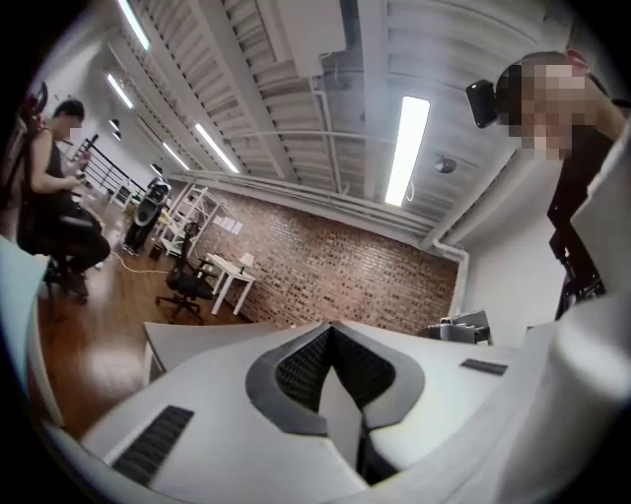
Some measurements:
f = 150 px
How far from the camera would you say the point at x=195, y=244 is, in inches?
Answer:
122.9 in
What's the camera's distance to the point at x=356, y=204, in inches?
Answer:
91.6 in
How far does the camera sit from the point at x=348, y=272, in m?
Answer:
2.314 m
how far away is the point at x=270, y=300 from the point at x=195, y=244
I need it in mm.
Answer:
2786 mm
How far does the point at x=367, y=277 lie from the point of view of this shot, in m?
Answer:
2.237 m
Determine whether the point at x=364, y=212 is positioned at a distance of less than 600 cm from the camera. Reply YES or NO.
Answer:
YES
